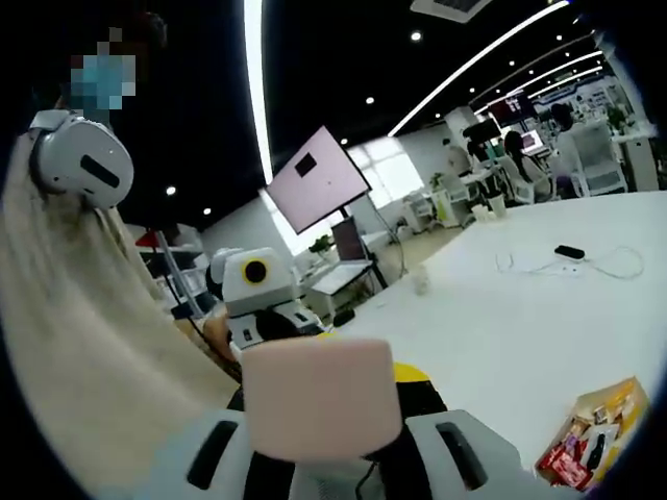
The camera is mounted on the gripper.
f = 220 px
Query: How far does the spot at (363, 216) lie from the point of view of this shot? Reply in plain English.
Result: It's about 500cm away.
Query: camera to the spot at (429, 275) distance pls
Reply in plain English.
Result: Around 83cm.
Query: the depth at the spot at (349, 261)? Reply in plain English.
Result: Approximately 123cm.
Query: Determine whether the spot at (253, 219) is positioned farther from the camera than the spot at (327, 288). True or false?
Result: true
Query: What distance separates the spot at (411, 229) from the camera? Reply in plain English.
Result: I'd say 481cm.
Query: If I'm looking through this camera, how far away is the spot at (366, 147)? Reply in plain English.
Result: That's 501cm.
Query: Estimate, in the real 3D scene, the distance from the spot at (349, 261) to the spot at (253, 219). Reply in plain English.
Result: Estimated: 390cm.
